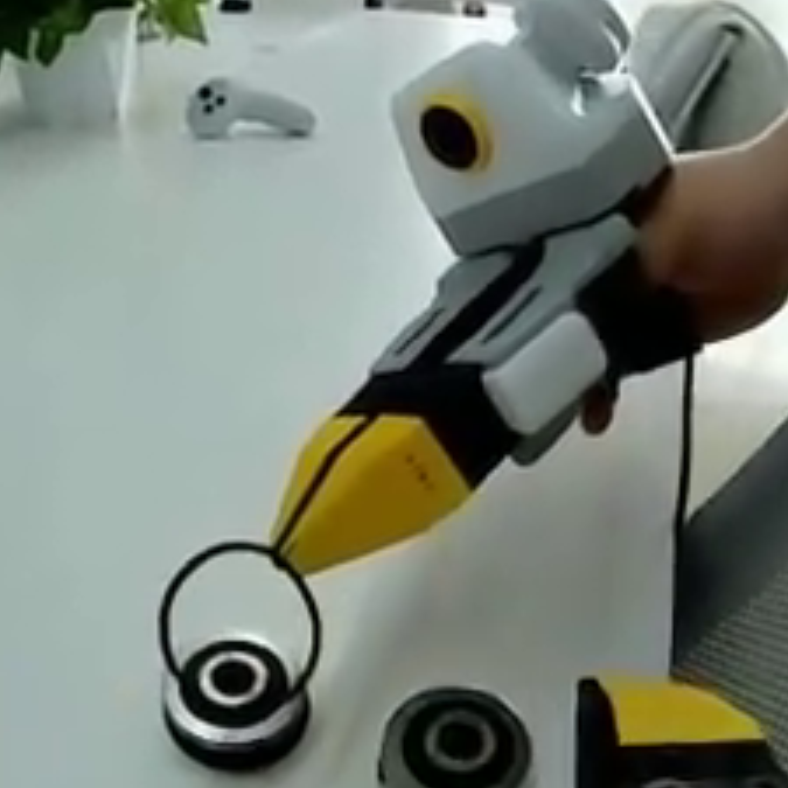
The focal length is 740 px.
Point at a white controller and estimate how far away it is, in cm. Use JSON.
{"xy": [222, 103], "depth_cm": 70.8}
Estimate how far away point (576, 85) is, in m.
0.202
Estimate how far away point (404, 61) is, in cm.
108.4
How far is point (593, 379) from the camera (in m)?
0.187
